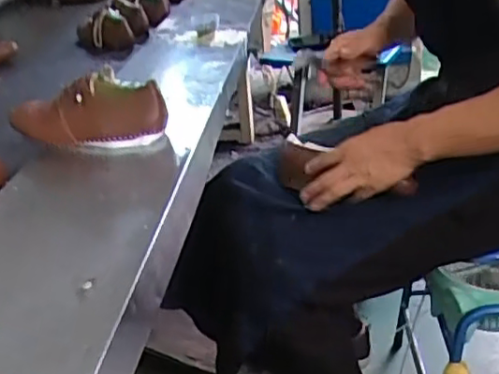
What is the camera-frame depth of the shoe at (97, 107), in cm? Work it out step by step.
Edge pixels: (9, 116), (168, 116)
Actual span across the view ~ 23.2 cm
Span in the image = 168 - 9 = 159 px
Focal length ~ 640 px
Distance = focal length * actual span / span in the image = 640 * 23.2 / 159 = 93.4 cm
